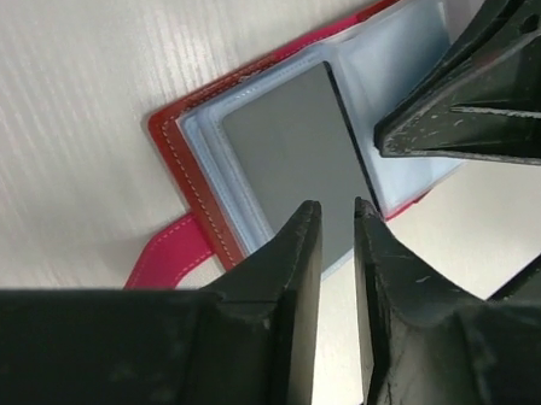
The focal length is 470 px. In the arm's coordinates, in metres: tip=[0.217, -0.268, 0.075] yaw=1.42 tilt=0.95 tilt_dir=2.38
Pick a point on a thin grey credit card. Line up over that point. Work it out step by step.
Thin grey credit card: pixel (291, 139)
Going straight down, the gripper lands at: (251, 183)
Offset right in the image ≈ 0.020 m
Offset up in the image ≈ 0.017 m
Image right, in the arm's axes = (cos(yaw), sin(yaw)) = (cos(1.42), sin(1.42)) = (0.150, 0.989)
Image up, in the arm's axes = (-sin(yaw), cos(yaw)) = (-0.989, 0.150)
Move = offset right · image right + offset up · image up = 0.020 · (0.150, 0.989) + 0.017 · (-0.989, 0.150) = (-0.014, 0.022) m
New position = tip + move = (0.217, -0.268) + (-0.014, 0.022) = (0.203, -0.246) m
Length of the move = √((-0.014)² + 0.022²) = 0.026 m
Lined up already (within 0.02 m)? 0.026 ≥ 0.02, so no
